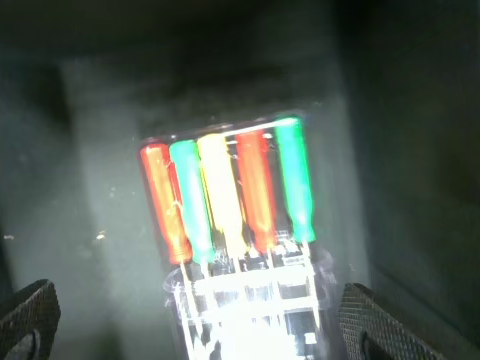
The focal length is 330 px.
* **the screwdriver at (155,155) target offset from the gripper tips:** Left by 0.8 inches, up by 0.9 inches, forward by 2.3 inches
